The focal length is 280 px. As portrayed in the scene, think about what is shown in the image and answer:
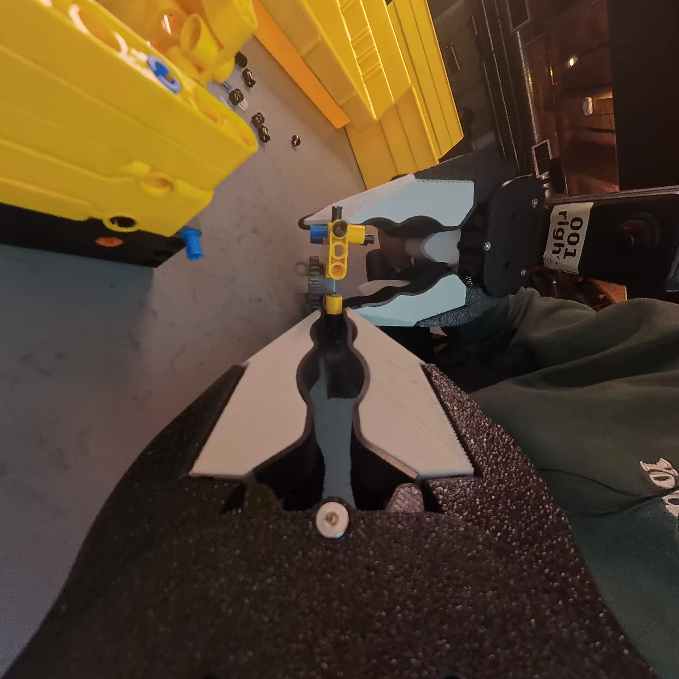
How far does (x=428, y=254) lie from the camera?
0.195 m

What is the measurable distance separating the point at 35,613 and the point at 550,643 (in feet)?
0.339

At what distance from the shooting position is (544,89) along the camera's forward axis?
429.8 centimetres

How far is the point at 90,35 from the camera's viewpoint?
0.036 meters

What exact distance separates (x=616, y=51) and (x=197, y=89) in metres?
4.572

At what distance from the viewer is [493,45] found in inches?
159.40

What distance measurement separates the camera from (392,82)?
354 mm

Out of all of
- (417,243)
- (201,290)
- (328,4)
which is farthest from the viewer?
(328,4)

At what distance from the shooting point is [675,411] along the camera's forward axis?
8.64 inches

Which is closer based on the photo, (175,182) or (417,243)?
(175,182)

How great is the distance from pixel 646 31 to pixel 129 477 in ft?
15.030

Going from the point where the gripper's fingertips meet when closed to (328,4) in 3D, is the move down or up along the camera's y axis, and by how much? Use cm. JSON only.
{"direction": "up", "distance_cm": 41.8}

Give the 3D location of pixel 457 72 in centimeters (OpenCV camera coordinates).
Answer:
(175.5, -398.9, 425.3)

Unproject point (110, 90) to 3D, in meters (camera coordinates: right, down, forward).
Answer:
(-0.034, -0.037, 0.043)

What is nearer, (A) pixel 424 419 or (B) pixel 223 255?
(A) pixel 424 419

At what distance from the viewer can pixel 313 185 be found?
0.882 ft

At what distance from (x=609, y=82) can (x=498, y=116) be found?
134.3 centimetres

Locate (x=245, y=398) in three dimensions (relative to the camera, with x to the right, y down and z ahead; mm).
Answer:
(-27, 17, 83)

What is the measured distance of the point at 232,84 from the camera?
0.197 meters

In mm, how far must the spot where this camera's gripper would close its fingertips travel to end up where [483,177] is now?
115

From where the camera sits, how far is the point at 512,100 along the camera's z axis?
14.372 ft

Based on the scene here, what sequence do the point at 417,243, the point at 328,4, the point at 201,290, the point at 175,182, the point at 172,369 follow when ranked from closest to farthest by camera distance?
the point at 175,182 < the point at 172,369 < the point at 201,290 < the point at 417,243 < the point at 328,4

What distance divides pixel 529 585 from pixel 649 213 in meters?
0.169

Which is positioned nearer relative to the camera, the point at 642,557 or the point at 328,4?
the point at 642,557

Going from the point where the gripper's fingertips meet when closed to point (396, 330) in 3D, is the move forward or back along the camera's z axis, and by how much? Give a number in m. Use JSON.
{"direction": "forward", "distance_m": 0.174}

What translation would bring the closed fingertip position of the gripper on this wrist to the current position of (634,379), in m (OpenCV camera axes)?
(0.268, 0.051, 0.106)

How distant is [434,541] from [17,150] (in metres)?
0.095
